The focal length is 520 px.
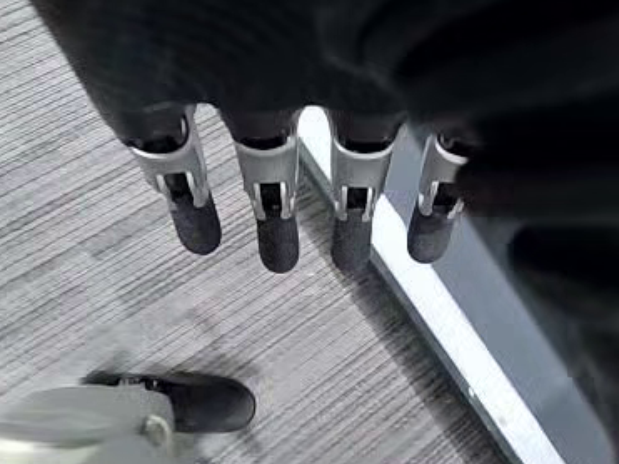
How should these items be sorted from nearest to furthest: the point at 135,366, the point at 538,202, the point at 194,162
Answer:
the point at 538,202 → the point at 194,162 → the point at 135,366

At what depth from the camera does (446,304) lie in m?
0.474

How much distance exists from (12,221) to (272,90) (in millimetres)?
501

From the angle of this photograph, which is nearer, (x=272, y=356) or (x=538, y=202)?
(x=538, y=202)

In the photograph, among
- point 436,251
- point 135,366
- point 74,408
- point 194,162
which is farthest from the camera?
point 135,366

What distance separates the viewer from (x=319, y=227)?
58.7 cm

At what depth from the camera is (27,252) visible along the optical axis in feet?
1.650

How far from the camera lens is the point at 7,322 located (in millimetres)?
485

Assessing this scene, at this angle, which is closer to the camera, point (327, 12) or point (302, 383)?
point (327, 12)

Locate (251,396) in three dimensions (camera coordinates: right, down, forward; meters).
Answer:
(-0.059, 0.163, 0.501)

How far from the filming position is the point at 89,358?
496 mm

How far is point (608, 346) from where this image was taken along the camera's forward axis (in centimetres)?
6.2

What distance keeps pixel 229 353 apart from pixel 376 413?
0.176m

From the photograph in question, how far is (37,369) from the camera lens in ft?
1.582

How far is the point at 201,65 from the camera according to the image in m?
0.082

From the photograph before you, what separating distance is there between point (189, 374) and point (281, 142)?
0.425m

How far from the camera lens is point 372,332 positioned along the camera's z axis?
0.576 metres

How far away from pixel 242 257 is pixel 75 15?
1.593ft

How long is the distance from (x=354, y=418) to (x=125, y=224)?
1.026 feet

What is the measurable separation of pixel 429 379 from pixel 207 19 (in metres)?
0.562

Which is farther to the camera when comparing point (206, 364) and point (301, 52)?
point (206, 364)

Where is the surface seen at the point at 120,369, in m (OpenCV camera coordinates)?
(-0.186, 0.135, 0.501)

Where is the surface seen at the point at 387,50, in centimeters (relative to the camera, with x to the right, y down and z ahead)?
(0.9, -2.0, 6.5)
